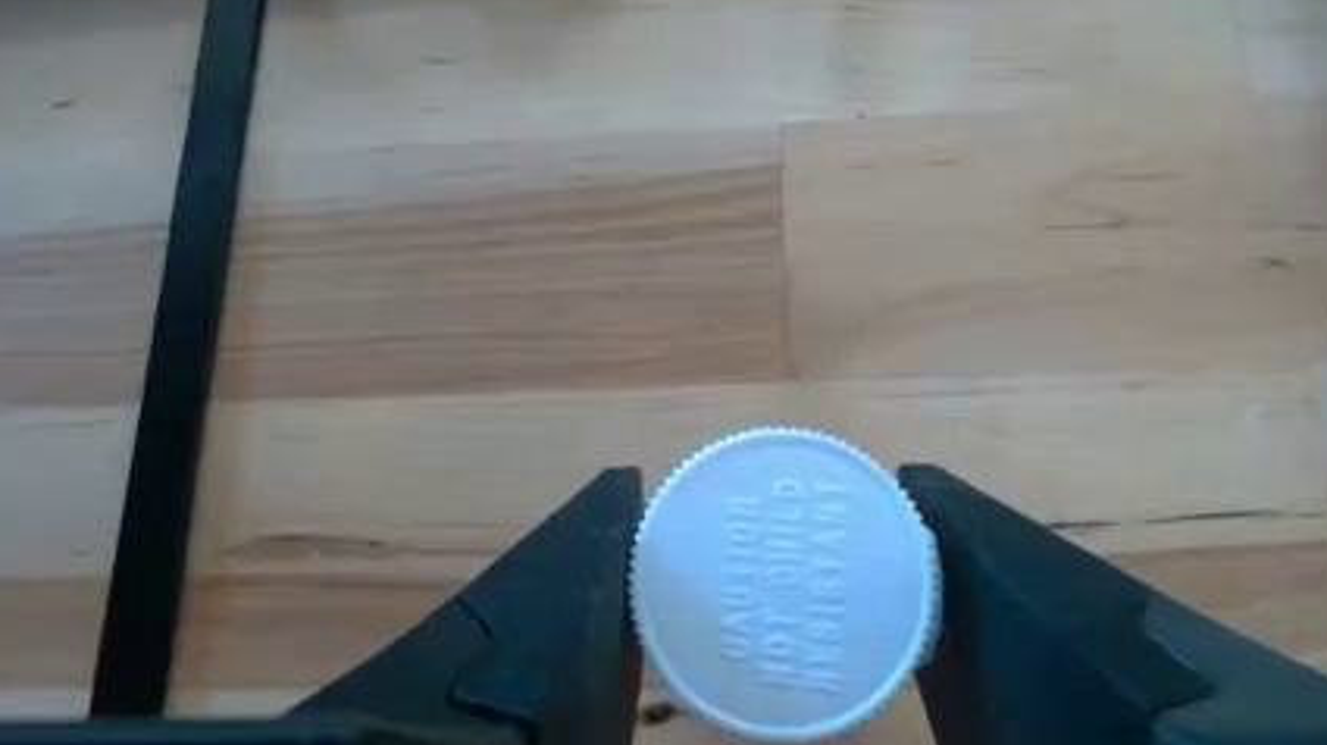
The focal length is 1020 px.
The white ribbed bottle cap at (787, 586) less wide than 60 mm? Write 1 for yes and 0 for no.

1

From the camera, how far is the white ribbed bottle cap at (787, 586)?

around 8.4 cm

